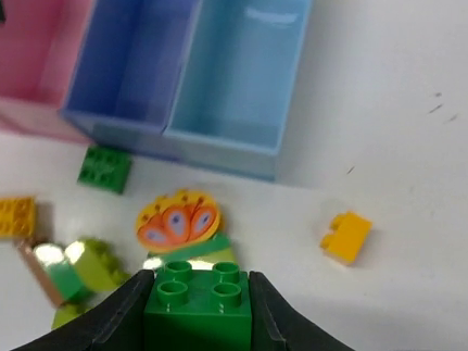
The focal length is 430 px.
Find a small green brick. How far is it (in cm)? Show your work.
Position in the image: (104, 171)
Edges: (83, 163), (128, 174)
Size in pixels = sqrt((128 - 83)^2 + (174 - 163)^2) = 46 px
Physical size: about 3.6 cm
Depth = focal length * physical size / size in pixels = 430 * 3.6 / 46 = 33.7 cm
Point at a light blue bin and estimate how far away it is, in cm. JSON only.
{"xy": [244, 37], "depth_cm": 35.2}
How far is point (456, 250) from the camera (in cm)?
30.7
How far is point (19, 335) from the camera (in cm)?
34.2
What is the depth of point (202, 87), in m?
0.333
